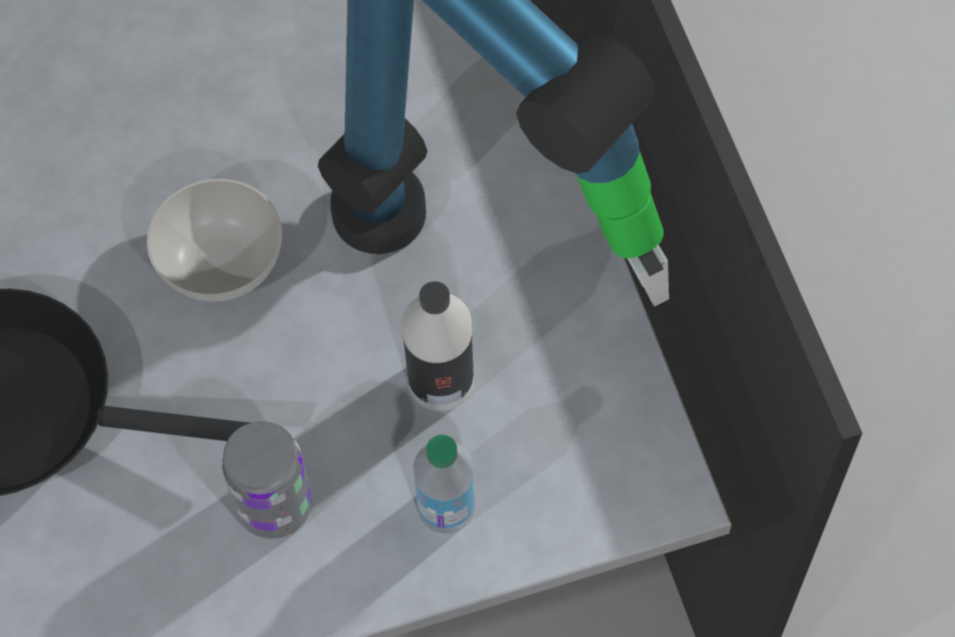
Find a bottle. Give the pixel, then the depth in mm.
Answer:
(438,348), 1932 mm

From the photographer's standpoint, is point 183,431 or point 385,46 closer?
point 385,46

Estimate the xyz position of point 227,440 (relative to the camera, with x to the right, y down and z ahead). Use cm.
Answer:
(-25.4, 12.4, 198.0)

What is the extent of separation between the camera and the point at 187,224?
2.144 metres

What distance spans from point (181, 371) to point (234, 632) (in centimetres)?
29.8

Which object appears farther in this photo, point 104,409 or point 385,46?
point 104,409

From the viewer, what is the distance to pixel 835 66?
3.294 m

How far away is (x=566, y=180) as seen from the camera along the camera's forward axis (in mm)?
2184

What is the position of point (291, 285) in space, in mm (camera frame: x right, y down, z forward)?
(-203, -36, 2129)

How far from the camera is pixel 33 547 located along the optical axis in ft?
6.548

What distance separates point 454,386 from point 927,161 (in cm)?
145.4

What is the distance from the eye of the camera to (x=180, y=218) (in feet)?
7.012

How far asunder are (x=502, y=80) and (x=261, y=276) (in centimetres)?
38.7

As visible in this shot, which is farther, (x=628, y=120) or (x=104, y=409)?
(x=104, y=409)

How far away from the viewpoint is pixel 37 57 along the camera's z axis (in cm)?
227.1

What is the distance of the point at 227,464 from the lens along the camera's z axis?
1.890 meters

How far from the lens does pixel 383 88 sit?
6.121 ft

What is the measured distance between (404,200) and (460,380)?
0.775 ft
